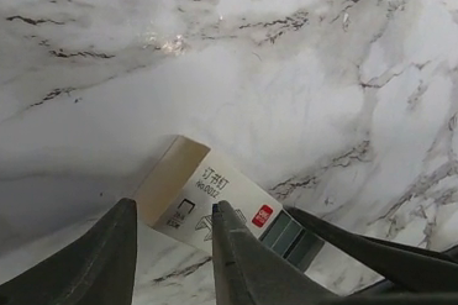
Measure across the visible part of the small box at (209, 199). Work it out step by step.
True size ≈ 3.1 cm
Edge pixels: (179, 240), (234, 167)
Size in the image = √((234 - 179)² + (240 - 167)²) = 91 px
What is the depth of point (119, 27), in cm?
12.8
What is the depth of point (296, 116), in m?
0.192
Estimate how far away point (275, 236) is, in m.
0.196
